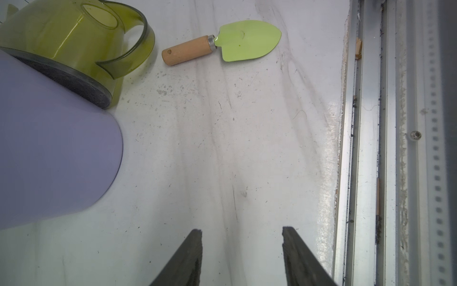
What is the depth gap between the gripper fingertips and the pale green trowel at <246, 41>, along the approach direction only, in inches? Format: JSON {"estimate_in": 8.5}
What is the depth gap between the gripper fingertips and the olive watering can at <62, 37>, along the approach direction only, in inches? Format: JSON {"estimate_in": 6.2}
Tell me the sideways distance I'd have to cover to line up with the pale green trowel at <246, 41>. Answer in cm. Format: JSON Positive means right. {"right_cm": 1.7}
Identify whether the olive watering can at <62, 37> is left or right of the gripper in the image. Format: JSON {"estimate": "left"}
